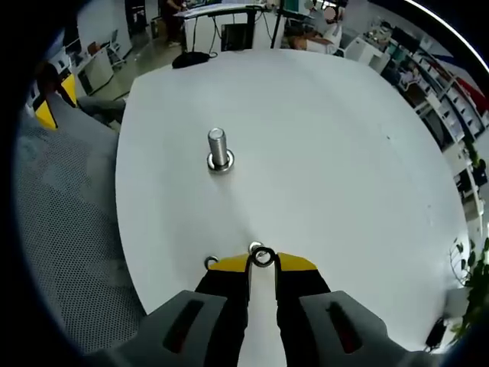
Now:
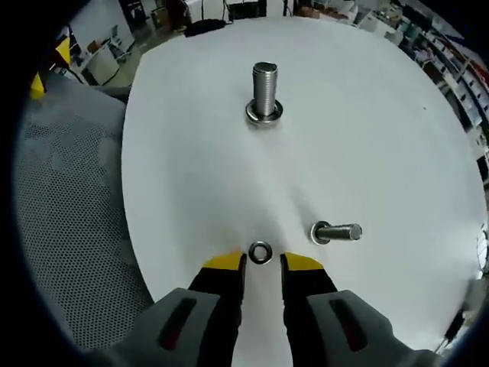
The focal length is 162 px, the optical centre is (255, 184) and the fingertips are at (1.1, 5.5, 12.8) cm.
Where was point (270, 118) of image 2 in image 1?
[224, 167]
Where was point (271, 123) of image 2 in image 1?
[226, 170]
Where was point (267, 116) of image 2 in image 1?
[222, 166]
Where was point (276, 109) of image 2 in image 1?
[230, 159]
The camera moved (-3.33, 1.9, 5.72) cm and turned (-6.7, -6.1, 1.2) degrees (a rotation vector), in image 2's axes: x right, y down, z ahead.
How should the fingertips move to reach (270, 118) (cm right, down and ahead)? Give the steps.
Same point in image 1: (224, 167)
Lens distortion: too large to triangulate
Estimated depth ≈ 14.6 cm
Right of the camera ≈ 1.4 cm
Down from the camera ≈ -6.3 cm
From the fingertips = (right, down, depth) − fingertips = (1.4, -6.3, 14.6) − (1.1, 5.5, 12.8) = (0.3, -11.8, 1.8) cm
Would closing now pinch that exact spot? no
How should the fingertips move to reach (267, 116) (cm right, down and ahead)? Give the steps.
Same point in image 1: (222, 166)
Lens distortion: too large to triangulate
Estimated depth ≈ 14.6 cm
Right of the camera ≈ 1.2 cm
Down from the camera ≈ -6.5 cm
From the fingertips = (right, down, depth) − fingertips = (1.2, -6.5, 14.6) − (1.1, 5.5, 12.8) = (0.1, -12.0, 1.8) cm
Would closing now pinch that exact spot? no
